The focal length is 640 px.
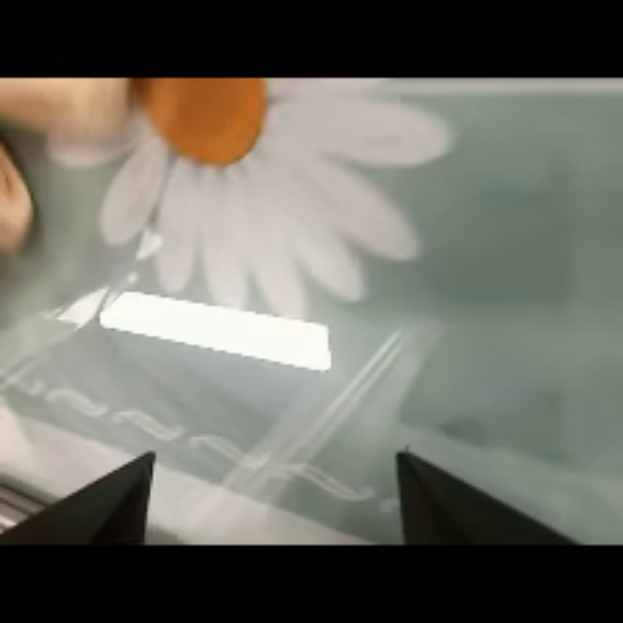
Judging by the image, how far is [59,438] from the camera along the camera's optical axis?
0.30m

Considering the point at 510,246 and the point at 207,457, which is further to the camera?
the point at 207,457

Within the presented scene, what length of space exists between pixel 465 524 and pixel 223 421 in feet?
0.33

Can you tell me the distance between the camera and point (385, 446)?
0.623 feet

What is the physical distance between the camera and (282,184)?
0.17 meters

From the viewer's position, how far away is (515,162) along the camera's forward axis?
132 millimetres

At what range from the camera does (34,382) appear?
28.7cm

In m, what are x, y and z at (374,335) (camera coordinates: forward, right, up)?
(0.172, 0.028, 0.003)

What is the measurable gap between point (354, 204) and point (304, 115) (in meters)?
0.02

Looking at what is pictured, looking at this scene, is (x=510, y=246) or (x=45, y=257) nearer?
(x=510, y=246)

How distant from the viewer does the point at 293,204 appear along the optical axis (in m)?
0.17

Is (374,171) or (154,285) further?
(154,285)

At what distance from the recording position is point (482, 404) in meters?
0.16

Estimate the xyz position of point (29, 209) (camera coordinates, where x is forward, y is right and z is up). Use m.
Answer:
(0.229, -0.086, 0.049)

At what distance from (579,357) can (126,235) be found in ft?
0.45

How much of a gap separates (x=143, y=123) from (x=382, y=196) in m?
0.07

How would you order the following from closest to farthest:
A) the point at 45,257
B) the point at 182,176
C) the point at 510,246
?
the point at 510,246 → the point at 182,176 → the point at 45,257

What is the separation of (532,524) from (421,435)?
4.3cm

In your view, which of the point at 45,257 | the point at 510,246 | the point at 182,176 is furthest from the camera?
the point at 45,257

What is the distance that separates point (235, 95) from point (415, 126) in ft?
0.16

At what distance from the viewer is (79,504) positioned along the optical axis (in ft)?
0.49

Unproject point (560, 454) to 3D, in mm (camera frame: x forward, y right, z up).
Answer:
(159, 72, -27)

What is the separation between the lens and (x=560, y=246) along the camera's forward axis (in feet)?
0.44
